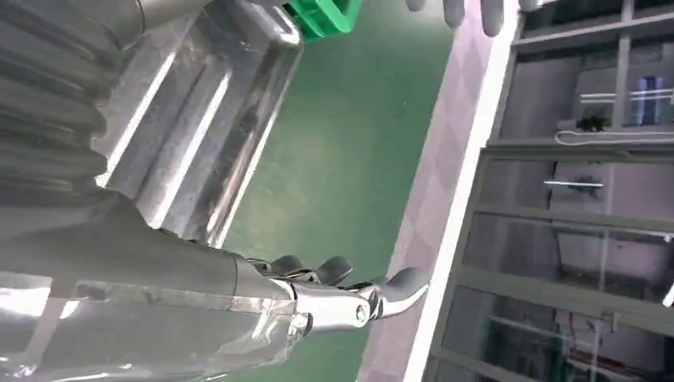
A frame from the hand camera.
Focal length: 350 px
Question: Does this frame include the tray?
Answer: Yes.

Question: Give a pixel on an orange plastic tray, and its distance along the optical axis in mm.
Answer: The camera can't see the orange plastic tray from here.

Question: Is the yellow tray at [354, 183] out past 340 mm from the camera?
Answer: This image doesn't seem to have a yellow tray in it.

